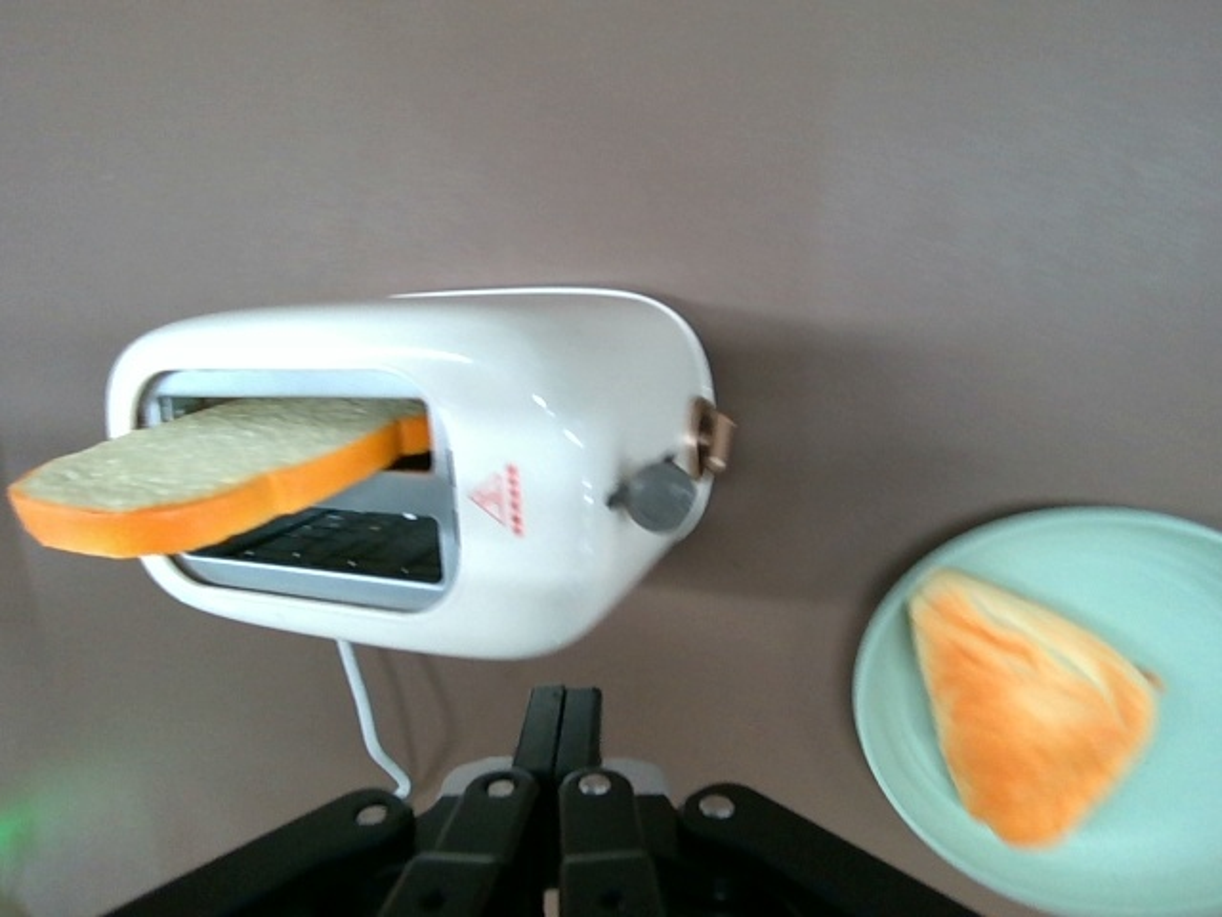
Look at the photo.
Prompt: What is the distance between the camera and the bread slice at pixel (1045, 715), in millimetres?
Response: Approximately 307 millimetres.

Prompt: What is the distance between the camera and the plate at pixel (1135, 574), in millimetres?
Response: Approximately 320 millimetres.

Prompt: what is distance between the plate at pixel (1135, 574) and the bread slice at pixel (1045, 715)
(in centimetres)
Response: Approximately 7.6 centimetres.

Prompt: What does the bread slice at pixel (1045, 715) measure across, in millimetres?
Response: Approximately 110 millimetres.

